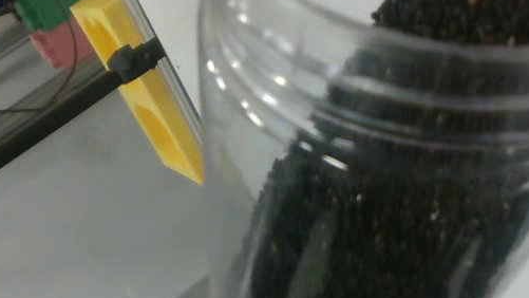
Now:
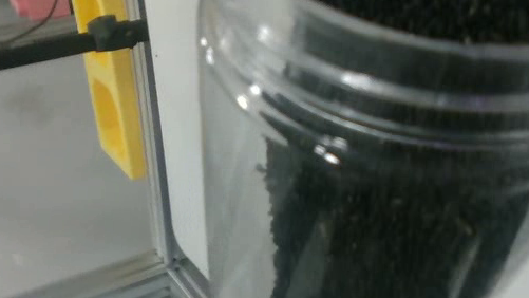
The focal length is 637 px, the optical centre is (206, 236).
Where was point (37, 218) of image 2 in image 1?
[132, 249]
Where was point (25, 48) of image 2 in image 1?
[62, 106]
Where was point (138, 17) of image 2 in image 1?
[151, 35]
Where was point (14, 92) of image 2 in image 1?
[73, 142]
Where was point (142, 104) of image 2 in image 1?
[184, 112]
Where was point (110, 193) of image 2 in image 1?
[189, 203]
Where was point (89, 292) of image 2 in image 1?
out of view
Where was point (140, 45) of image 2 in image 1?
[163, 60]
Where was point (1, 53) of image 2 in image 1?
[42, 117]
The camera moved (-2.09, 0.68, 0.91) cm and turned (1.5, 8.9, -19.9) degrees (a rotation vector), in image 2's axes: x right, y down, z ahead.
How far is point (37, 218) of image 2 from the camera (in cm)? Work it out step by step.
In image 1: (132, 249)
Lens distortion: small
Without the rotation = (132, 249) rotated by (-1.5, -8.9, 19.9) degrees = (28, 222)
Shift in x = 28 - 37 = -9 px, too small to triangulate
Estimated depth: about 116.9 cm
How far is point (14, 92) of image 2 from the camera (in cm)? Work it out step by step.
In image 1: (73, 142)
Lens distortion: small
Without the rotation = (73, 142) rotated by (-1.5, -8.9, 19.9) degrees = (8, 97)
Shift in x = 8 - 14 = -6 px, too small to triangulate
Estimated depth: about 157.0 cm
